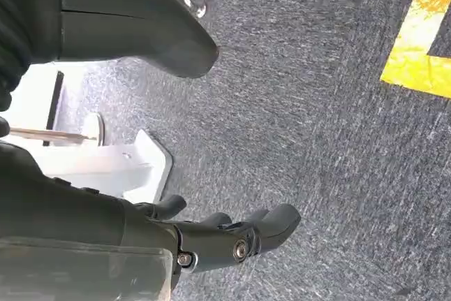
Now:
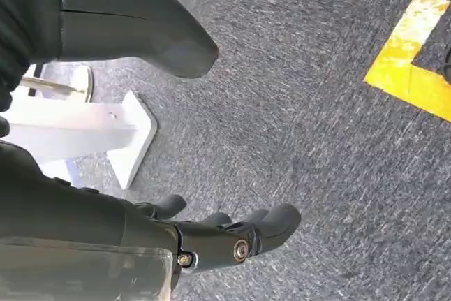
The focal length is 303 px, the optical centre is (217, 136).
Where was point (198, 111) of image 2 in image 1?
[212, 139]
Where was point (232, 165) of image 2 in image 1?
[255, 189]
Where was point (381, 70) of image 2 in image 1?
[397, 66]
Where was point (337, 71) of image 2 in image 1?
[350, 76]
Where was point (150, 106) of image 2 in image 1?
[162, 142]
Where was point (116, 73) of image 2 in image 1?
[126, 115]
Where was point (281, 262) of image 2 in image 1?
[324, 286]
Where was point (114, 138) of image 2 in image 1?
[130, 178]
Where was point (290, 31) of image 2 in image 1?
[295, 45]
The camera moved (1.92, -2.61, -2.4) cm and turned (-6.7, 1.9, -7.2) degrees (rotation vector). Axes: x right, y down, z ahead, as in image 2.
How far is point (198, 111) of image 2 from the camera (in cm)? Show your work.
Same point in image 1: (212, 139)
Lens distortion: small
With the camera's turn undone = (212, 139) rotated by (6.7, -1.9, 7.2) degrees = (204, 102)
Shift in y = 102 − 111 = -9 px, too small to triangulate
Estimated depth ≈ 94.2 cm
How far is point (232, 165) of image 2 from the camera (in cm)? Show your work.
Same point in image 1: (255, 189)
Lens distortion: small
With the camera's turn undone = (255, 189) rotated by (6.7, -1.9, 7.2) degrees = (240, 157)
Shift in x = 240 − 232 = 8 px, too small to triangulate
Estimated depth ≈ 82.1 cm
